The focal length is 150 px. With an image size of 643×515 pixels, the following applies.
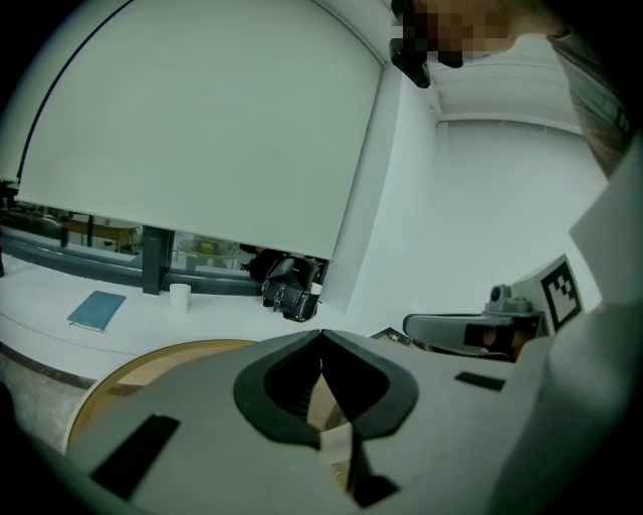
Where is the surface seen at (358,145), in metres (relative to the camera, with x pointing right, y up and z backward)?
(0.239, 0.720, -0.828)

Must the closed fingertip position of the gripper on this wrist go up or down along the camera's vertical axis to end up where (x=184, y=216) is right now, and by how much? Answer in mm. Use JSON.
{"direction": "up", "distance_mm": 199}

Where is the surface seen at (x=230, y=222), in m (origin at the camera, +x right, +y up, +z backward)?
(-0.351, 0.136, -0.534)

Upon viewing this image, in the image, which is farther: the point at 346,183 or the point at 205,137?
the point at 346,183

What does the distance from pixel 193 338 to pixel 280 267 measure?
1.602 feet

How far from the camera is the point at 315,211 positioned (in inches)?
30.37

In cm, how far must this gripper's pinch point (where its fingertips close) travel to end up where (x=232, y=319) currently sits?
58.5

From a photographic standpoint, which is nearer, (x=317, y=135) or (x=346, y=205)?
(x=317, y=135)

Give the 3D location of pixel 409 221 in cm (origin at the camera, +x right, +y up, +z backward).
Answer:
(70.0, 28.4, -108.5)

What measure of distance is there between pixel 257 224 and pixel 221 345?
46.3 cm

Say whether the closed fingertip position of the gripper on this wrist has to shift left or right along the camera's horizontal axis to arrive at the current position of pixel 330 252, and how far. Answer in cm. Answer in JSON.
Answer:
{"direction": "right", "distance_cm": 4.8}

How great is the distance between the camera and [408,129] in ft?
2.702

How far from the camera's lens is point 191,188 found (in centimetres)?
41.2

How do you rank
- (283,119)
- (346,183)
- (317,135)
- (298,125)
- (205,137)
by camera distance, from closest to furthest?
(205,137) → (283,119) → (298,125) → (317,135) → (346,183)

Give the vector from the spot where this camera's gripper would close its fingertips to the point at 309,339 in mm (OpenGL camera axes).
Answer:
(-15, -2, 15)

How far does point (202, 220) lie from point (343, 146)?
32.10 inches

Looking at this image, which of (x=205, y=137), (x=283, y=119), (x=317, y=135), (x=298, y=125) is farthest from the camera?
(x=317, y=135)

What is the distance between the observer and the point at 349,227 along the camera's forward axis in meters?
0.906

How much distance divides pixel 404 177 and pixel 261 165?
0.905 m

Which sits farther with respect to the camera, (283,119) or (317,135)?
(317,135)

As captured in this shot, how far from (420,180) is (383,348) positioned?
150.2cm

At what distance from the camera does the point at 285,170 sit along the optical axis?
2.012ft

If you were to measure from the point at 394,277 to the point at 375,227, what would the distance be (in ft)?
1.804

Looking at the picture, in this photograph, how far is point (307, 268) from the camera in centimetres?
72.8

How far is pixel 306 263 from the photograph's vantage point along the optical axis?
748 millimetres

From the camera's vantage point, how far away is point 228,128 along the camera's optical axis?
1.369 ft

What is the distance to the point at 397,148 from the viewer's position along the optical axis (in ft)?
2.540
